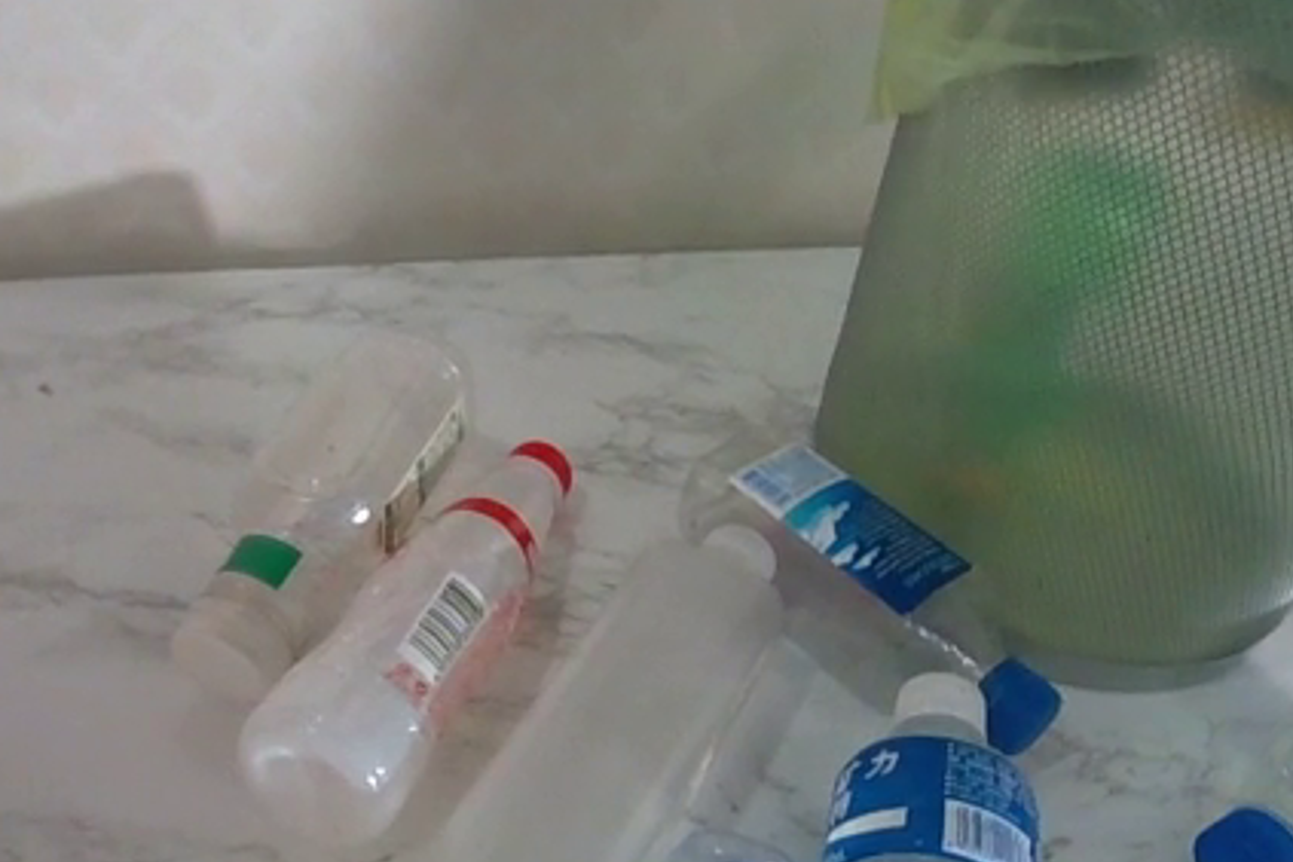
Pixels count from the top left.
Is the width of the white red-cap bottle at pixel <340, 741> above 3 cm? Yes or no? yes
